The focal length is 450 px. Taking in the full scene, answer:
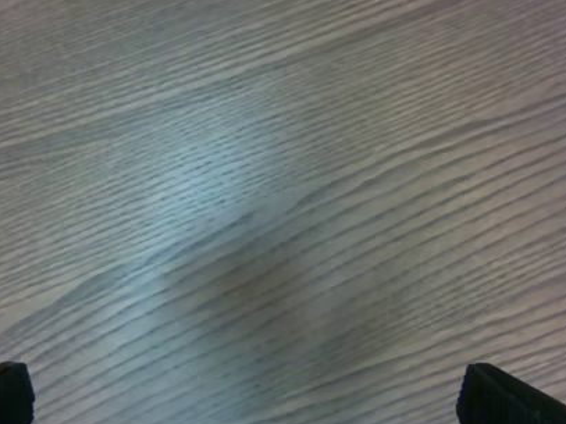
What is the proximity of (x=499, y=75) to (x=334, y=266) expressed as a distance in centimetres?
16.9

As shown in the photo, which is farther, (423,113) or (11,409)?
(423,113)

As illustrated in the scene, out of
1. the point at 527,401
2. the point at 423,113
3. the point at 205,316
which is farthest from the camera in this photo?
the point at 423,113

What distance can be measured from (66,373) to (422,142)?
278 mm

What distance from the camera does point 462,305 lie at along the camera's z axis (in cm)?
30.9

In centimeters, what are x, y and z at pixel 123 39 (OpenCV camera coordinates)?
(-10.5, -11.3, 28.9)

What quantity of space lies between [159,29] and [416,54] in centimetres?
17.1

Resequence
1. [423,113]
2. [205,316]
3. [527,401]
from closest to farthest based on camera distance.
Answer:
[527,401]
[205,316]
[423,113]

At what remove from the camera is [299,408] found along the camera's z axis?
11.55 inches

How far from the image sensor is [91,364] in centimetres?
27.8

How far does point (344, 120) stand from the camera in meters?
0.304

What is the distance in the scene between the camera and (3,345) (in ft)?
0.893

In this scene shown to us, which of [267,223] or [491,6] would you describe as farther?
[491,6]

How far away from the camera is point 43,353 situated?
10.83 inches

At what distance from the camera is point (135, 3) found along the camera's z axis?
11.46 inches

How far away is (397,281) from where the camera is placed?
0.997 feet

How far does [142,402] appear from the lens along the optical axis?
28.1cm

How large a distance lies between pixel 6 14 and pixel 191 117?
0.458ft

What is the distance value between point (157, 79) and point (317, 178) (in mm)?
123

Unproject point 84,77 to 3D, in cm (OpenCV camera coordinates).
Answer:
(-13.0, -8.8, 28.5)

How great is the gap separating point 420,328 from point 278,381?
0.326 feet

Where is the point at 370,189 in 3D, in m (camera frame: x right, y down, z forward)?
(0.057, -0.014, 0.304)

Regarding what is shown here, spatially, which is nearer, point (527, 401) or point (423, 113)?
point (527, 401)
